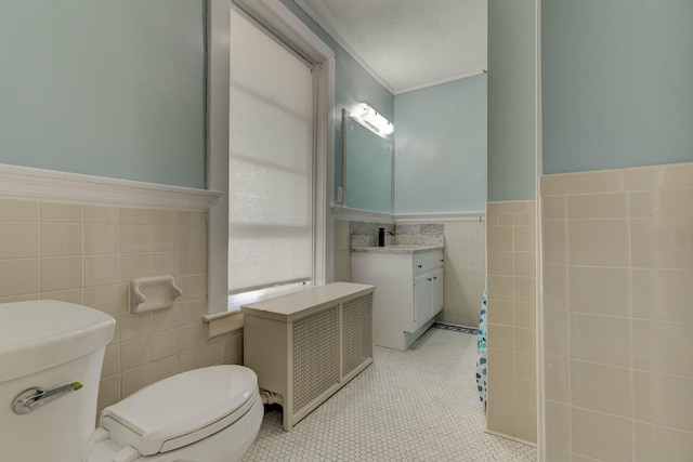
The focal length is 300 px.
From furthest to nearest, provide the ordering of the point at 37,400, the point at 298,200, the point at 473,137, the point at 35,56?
the point at 473,137
the point at 298,200
the point at 35,56
the point at 37,400

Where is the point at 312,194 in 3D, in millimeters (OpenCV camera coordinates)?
(-263, -284, 2322)

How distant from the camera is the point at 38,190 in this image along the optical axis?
3.16ft

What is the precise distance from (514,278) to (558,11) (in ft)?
3.28

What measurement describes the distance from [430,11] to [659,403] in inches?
101

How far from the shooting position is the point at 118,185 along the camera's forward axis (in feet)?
3.75

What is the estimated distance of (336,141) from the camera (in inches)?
97.1

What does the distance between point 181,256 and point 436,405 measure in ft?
4.97

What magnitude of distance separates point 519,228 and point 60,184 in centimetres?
175

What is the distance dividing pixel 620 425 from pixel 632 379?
10cm

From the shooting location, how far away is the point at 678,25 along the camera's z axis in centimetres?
60

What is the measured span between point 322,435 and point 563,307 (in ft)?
3.95

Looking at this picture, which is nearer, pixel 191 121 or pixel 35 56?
pixel 35 56

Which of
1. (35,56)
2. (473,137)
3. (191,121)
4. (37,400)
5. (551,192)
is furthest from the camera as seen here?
(473,137)

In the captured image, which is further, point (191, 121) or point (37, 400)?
point (191, 121)

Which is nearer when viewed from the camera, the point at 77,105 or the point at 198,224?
the point at 77,105

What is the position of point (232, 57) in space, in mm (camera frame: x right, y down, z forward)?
(-650, -986, 1713)

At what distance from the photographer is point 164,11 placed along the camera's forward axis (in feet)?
4.26

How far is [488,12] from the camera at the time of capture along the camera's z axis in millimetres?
1405

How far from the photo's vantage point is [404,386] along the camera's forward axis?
6.00 ft

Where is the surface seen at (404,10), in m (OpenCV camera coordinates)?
(0.42, -1.62, 2.21)

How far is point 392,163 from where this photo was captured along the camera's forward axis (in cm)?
344

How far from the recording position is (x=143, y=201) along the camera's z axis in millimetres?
1226
